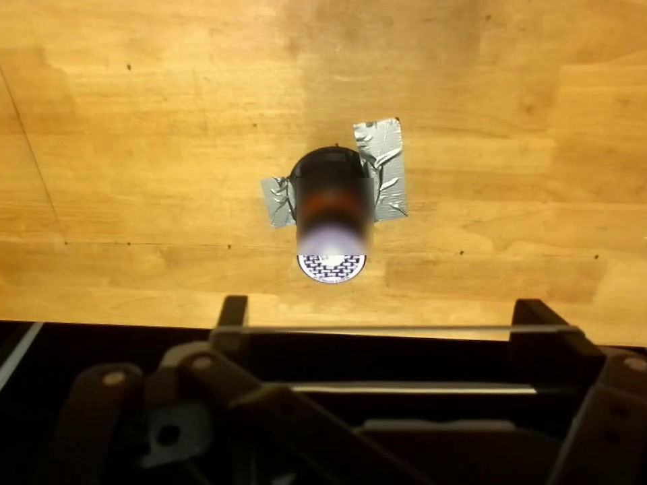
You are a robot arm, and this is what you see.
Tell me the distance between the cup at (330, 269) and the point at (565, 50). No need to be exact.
12 in
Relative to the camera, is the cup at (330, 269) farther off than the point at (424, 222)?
no
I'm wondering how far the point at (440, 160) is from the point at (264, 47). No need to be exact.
9 in
